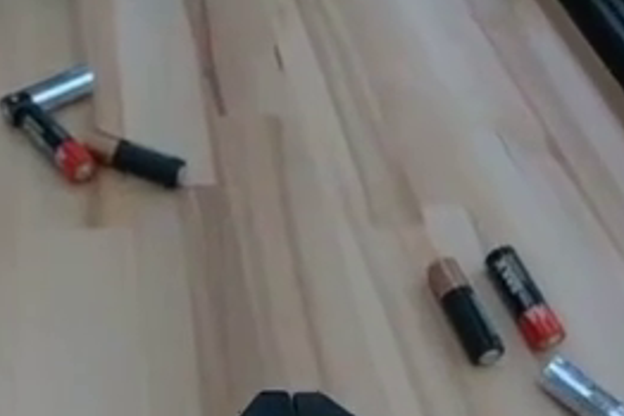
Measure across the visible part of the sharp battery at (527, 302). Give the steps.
Actual size ~ 4.8 cm
Opposite edges: (498, 251), (551, 346)
Size in pixels = sqrt((551 - 498)**2 + (346 - 251)**2) = 109 px
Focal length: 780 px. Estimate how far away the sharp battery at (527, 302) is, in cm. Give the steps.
Distance from the camera = focal length * actual size / size in pixels = 780 * 4.8 / 109 = 34.3 cm
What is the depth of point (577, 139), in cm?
41.7
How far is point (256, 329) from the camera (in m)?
0.318
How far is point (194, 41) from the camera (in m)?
0.440
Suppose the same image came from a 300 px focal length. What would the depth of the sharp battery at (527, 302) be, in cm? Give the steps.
Distance from the camera = focal length * actual size / size in pixels = 300 * 4.8 / 109 = 13.2 cm
